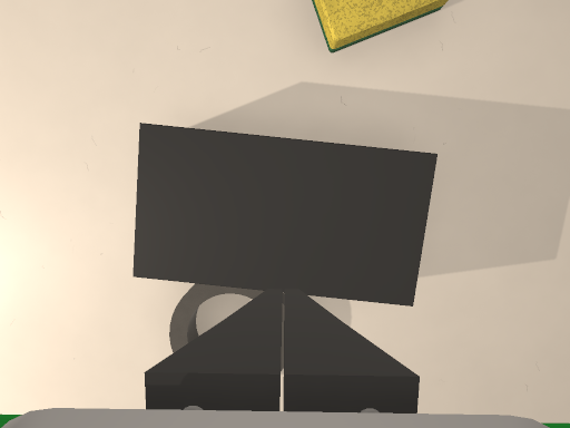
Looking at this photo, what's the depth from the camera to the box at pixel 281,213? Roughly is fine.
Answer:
21 centimetres.
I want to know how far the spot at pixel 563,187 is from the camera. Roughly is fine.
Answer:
26 centimetres.
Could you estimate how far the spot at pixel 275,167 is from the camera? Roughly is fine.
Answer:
21 centimetres.
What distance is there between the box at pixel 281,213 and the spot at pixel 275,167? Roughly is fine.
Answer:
3 centimetres.
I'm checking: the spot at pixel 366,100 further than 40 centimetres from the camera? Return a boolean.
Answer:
False
